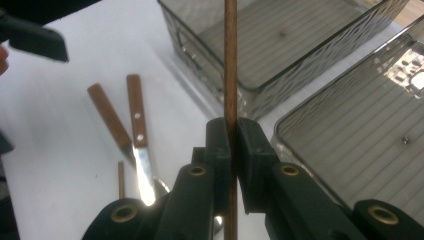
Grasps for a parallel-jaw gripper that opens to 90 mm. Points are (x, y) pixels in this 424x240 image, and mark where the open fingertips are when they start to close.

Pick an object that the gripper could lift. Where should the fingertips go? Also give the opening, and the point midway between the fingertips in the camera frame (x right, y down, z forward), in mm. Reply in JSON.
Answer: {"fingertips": [[87, 127], [160, 102]], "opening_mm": 88, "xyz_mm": [-101, -7, 252]}

